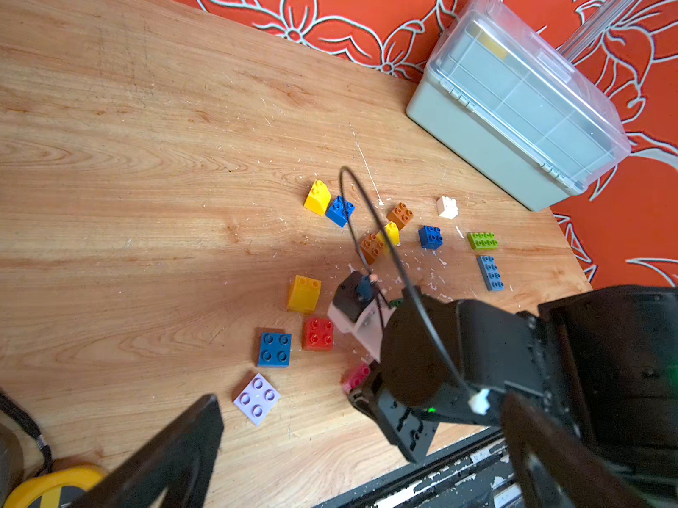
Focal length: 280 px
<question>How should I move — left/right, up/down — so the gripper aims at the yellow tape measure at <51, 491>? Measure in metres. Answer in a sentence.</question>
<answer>Shift it 0.217 meters left and 0.147 meters down.</answer>
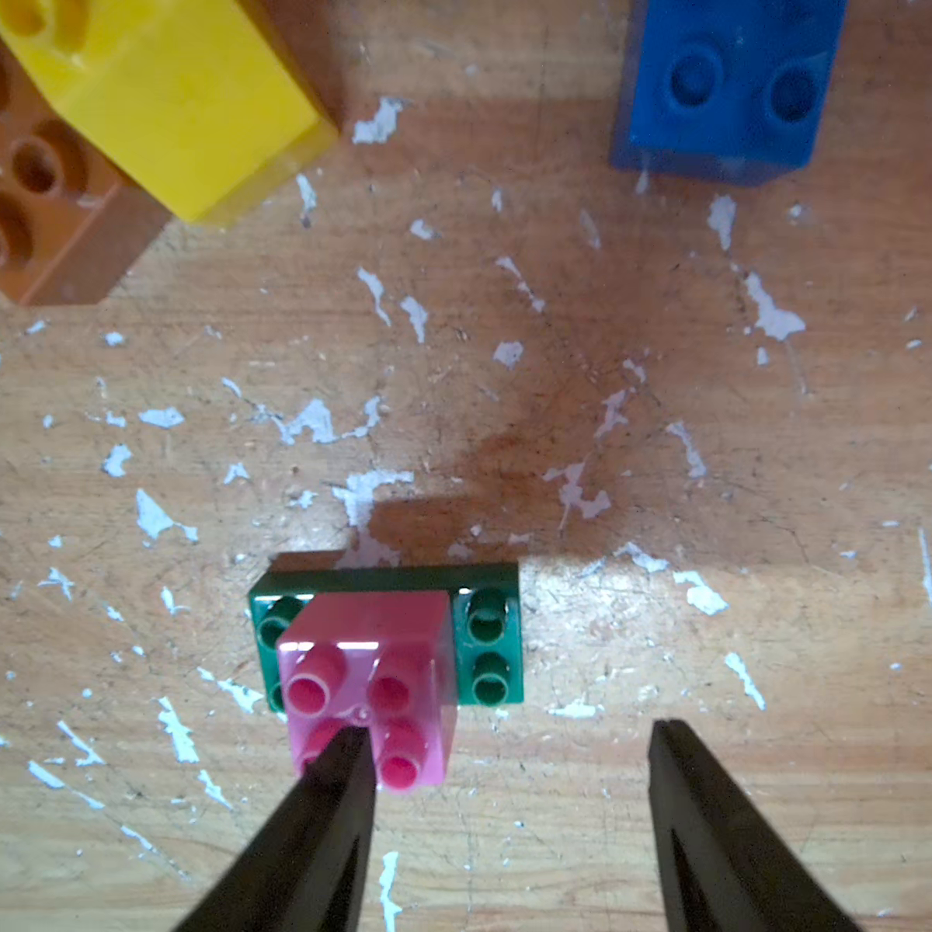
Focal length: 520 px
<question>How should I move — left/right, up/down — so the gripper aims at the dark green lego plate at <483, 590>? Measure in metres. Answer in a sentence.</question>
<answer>Shift it 0.007 meters left and 0.008 meters up.</answer>
